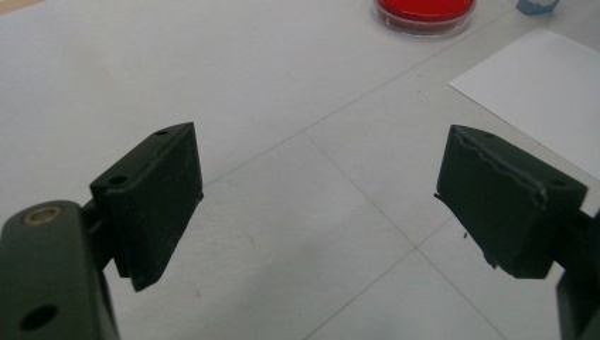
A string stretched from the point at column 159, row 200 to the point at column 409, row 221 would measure 11.8 centimeters.
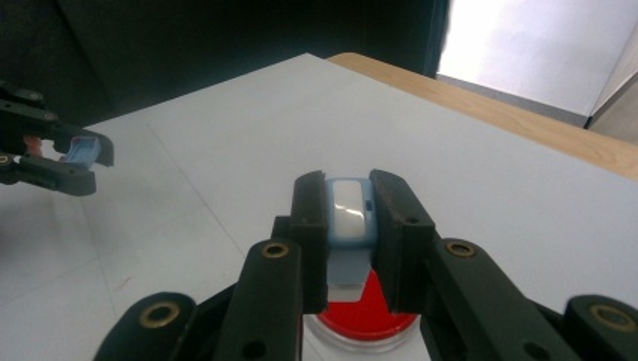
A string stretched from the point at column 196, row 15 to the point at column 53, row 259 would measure 101.5 centimeters.
